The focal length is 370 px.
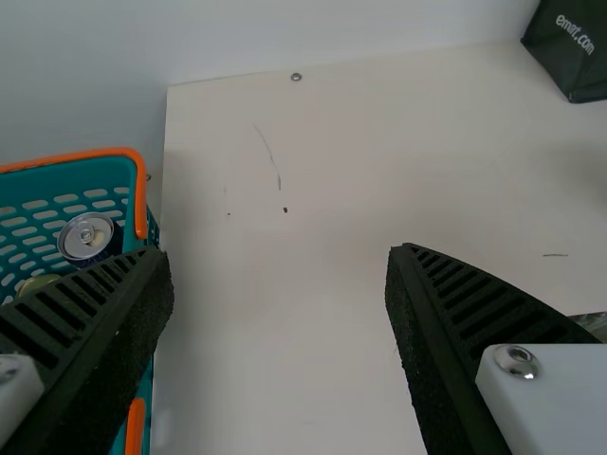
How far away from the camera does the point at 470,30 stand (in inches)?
19.18

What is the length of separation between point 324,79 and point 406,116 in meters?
0.119

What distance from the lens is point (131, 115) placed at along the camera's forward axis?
517mm

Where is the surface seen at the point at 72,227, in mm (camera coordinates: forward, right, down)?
(367, -231, 6)

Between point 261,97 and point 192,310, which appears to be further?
point 261,97

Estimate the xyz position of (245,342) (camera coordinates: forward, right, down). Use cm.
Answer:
(31.3, -5.0, 10.2)

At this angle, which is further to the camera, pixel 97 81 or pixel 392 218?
pixel 97 81

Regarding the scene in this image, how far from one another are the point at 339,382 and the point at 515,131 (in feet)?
1.119

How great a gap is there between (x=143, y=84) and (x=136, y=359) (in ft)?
1.559

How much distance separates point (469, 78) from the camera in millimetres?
471

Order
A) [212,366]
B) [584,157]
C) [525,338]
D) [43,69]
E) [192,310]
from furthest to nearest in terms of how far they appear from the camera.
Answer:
[43,69]
[584,157]
[192,310]
[212,366]
[525,338]

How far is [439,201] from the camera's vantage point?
0.377m

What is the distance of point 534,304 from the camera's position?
84 mm

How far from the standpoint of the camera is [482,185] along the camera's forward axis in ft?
1.263

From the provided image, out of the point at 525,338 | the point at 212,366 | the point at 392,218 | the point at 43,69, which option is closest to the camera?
the point at 525,338

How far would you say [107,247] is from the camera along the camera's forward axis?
35.5 centimetres

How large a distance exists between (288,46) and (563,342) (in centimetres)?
47.2

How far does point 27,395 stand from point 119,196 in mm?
392

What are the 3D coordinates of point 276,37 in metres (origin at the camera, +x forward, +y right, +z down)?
(0.457, -0.034, -0.229)

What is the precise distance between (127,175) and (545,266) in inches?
16.32

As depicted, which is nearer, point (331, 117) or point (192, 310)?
point (192, 310)

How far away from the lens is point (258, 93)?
473 mm

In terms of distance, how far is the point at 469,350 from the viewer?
7.6cm
